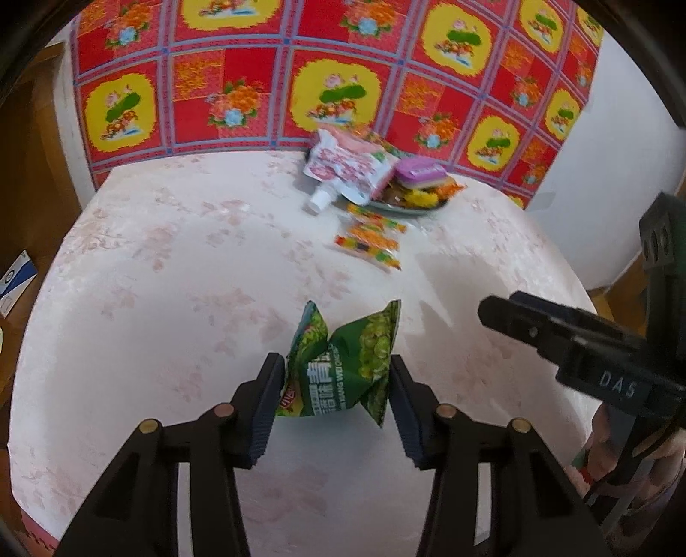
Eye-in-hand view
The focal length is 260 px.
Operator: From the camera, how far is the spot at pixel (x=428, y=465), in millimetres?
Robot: 62 millimetres
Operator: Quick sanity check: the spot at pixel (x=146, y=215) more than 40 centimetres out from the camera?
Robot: no
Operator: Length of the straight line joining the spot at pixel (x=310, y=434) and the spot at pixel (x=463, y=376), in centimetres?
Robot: 10.7 centimetres
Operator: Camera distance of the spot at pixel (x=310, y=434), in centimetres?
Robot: 11.9 centimetres
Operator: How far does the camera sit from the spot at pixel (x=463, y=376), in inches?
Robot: 6.1 inches
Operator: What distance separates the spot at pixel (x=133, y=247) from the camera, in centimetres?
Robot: 16.8 centimetres
